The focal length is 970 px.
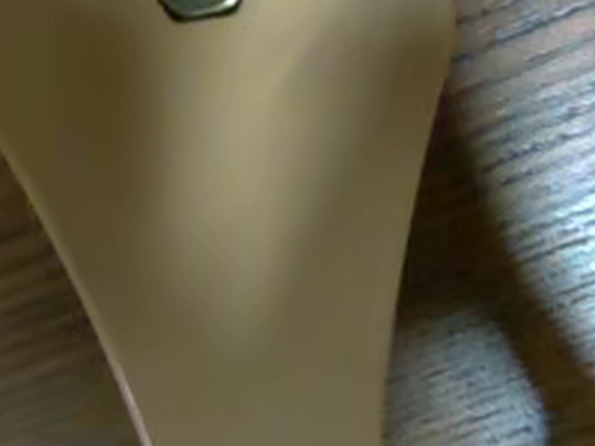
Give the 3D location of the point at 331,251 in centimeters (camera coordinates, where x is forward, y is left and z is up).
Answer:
(7.2, -0.2, -0.2)

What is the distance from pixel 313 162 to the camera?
69 millimetres

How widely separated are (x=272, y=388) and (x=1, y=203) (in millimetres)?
30

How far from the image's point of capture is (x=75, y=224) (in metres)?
0.069

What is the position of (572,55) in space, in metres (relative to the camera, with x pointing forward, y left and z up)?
(0.088, -0.024, 0.015)

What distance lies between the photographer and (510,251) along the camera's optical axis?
3.69 inches

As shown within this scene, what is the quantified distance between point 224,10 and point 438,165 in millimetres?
33

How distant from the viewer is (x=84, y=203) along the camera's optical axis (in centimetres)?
6.8

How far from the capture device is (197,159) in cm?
6.8

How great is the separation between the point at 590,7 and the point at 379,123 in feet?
0.095

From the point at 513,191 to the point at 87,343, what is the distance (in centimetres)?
4.2

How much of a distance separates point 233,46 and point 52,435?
4.9 cm

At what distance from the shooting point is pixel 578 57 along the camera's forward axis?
8.8 cm

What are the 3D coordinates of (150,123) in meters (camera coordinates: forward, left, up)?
(0.066, 0.010, 0.007)

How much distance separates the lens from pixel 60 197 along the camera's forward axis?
6.7 centimetres

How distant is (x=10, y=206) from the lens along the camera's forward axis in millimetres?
85

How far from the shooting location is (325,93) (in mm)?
67
